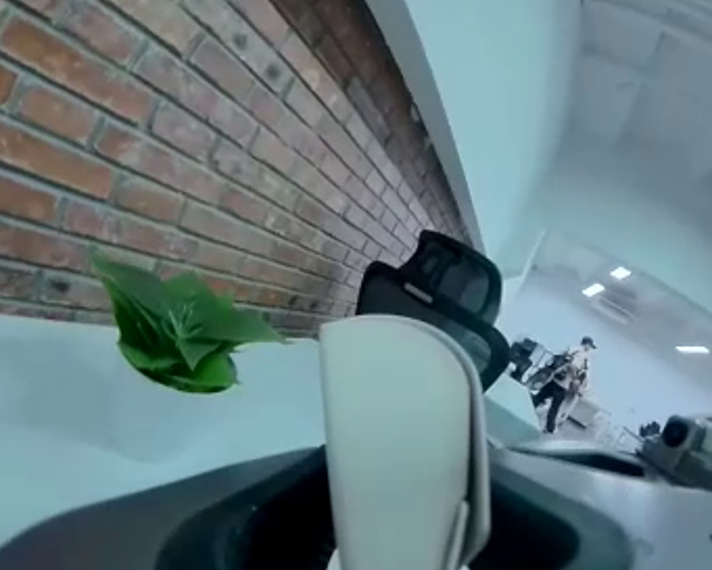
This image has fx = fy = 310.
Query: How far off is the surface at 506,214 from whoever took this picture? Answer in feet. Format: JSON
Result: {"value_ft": 6.3}
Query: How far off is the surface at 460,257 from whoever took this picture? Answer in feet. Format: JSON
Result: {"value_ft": 2.5}
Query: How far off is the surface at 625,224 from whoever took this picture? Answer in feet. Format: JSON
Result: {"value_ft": 7.1}
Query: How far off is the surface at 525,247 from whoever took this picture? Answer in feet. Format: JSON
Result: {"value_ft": 8.3}
